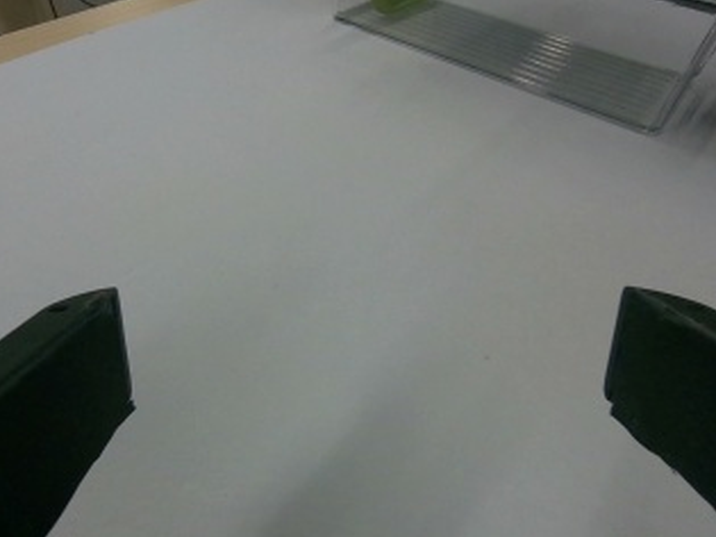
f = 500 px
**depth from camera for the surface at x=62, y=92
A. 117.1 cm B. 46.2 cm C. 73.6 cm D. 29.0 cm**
D. 29.0 cm

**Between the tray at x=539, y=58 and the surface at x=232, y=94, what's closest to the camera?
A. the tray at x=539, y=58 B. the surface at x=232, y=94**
B. the surface at x=232, y=94

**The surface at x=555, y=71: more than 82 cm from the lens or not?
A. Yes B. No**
B. No

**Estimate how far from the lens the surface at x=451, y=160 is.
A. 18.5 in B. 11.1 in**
B. 11.1 in

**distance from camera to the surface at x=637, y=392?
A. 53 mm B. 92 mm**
B. 92 mm

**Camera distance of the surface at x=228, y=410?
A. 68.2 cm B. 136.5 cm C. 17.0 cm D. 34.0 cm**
C. 17.0 cm

